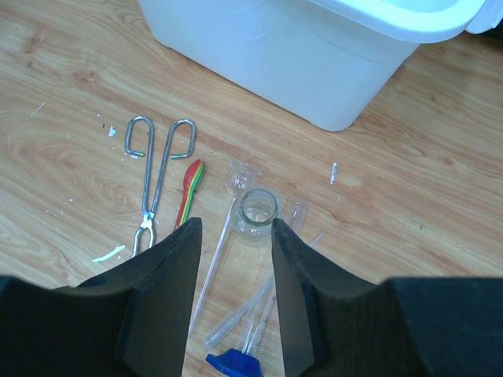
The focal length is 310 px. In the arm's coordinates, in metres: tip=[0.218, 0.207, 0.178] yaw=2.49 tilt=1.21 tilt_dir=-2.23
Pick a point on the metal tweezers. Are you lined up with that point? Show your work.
Metal tweezers: pixel (147, 214)
Spot straight below the gripper: (237, 261)
Gap right in the image ≈ -0.094 m
Gap up in the image ≈ 0.048 m
Image right, in the arm's axes = (cos(yaw), sin(yaw)) = (cos(2.49), sin(2.49)) = (-0.795, 0.606)
Image up, in the arm's axes = (-sin(yaw), cos(yaw)) = (-0.606, -0.795)
Move = gap right · image right + gap up · image up = -0.094 · (-0.795, 0.606) + 0.048 · (-0.606, -0.795) = (0.046, -0.095) m
Goal = tip + move = (0.218, 0.207) + (0.046, -0.095) = (0.264, 0.112) m
Length of the move = √(0.046² + (-0.095)²) = 0.106 m
Lined up (within 0.02 m)? 0.106 ≥ 0.02, so no
